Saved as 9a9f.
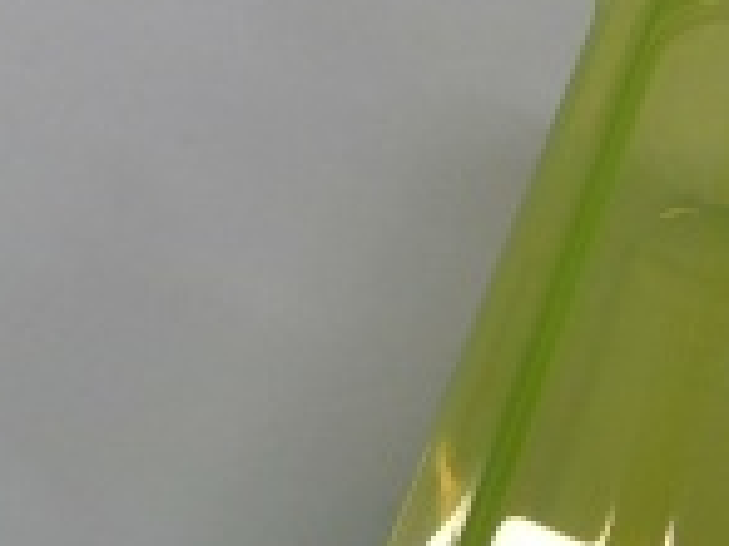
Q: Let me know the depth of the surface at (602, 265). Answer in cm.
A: 18.5
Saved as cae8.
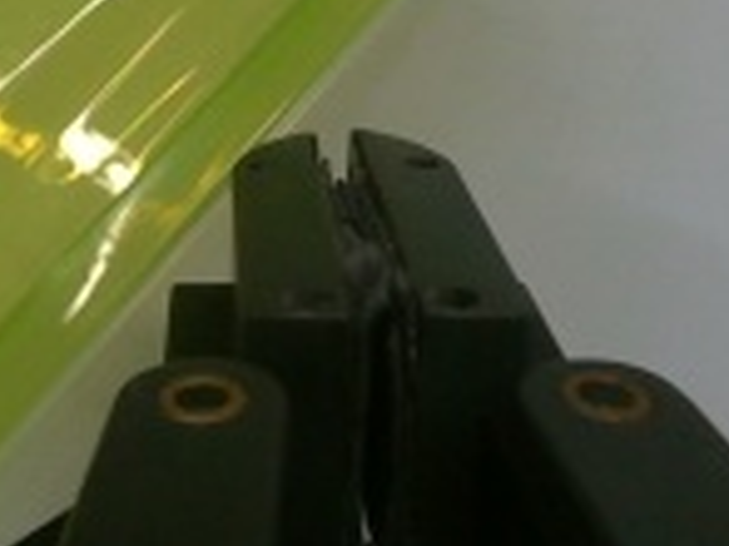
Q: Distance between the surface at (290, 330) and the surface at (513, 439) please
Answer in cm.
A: 1.7
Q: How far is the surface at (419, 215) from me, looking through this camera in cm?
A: 9.2
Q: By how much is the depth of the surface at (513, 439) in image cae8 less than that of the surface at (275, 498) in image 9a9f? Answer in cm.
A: 9.3
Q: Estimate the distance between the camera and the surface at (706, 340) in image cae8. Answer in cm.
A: 15.9
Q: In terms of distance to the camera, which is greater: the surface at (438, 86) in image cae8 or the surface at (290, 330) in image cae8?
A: surface at (438, 86) in image cae8
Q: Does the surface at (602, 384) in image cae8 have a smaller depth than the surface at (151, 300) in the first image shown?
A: yes
